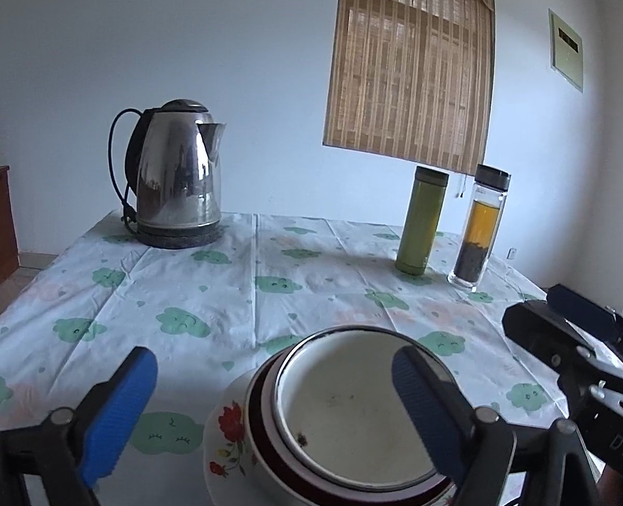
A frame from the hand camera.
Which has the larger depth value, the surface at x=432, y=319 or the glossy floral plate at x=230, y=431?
It's the surface at x=432, y=319.
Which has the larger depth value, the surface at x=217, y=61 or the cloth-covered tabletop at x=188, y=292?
It's the surface at x=217, y=61.
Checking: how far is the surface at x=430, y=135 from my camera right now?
About 185.1 centimetres from the camera.
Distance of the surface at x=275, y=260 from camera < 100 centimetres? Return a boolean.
true
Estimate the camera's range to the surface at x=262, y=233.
Maybe 61.1 centimetres.
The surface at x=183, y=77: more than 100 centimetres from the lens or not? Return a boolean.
true
